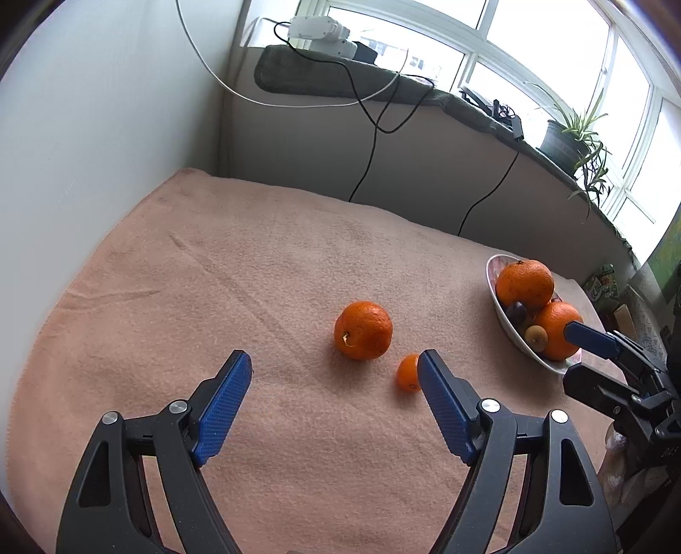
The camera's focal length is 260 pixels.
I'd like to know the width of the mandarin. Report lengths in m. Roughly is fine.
0.04m
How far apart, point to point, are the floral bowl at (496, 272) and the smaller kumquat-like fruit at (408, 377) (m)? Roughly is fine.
0.20m
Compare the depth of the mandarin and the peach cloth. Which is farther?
the peach cloth
